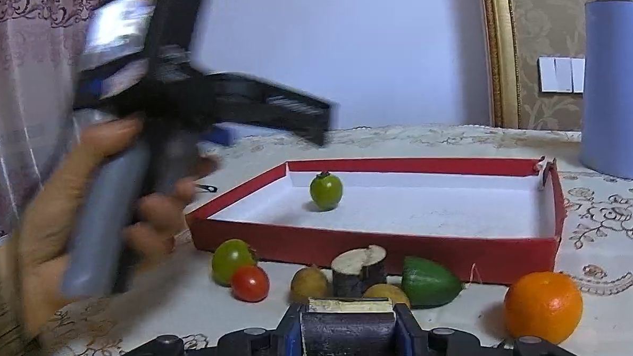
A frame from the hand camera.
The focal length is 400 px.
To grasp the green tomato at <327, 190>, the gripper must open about 33 mm.
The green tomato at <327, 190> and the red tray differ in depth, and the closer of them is the red tray.
